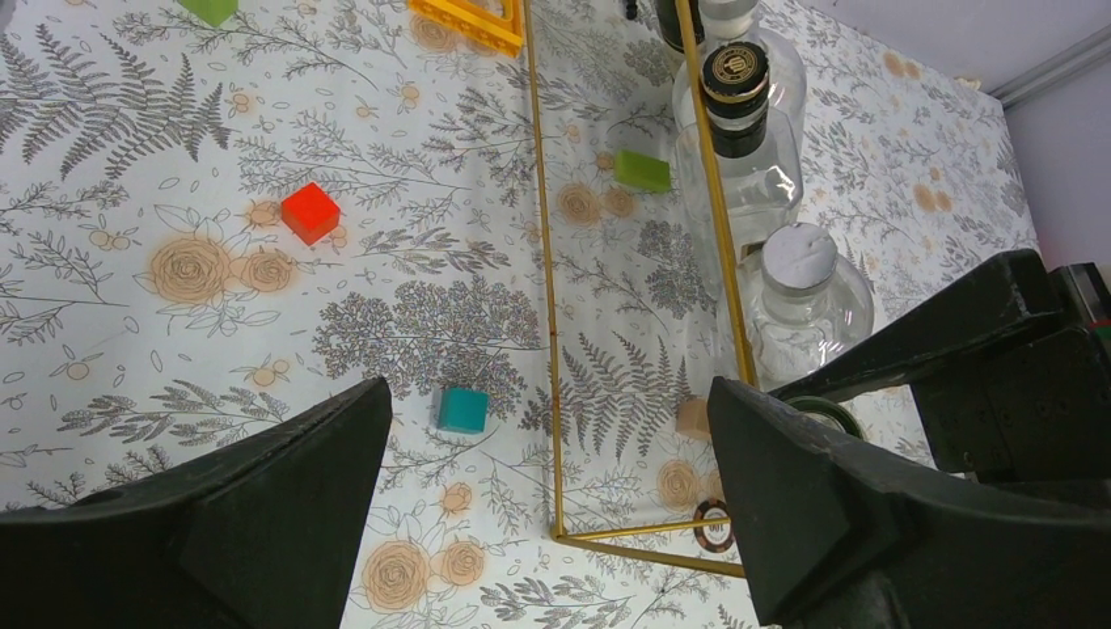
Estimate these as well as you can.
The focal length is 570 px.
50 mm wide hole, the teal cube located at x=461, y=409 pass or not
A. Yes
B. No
A

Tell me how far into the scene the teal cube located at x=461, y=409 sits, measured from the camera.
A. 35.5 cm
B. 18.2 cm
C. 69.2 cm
A

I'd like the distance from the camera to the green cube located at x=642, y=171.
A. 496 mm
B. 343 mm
A

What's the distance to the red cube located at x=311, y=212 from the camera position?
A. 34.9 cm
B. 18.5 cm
A

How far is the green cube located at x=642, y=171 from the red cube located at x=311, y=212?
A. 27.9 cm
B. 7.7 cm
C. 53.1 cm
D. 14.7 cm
A

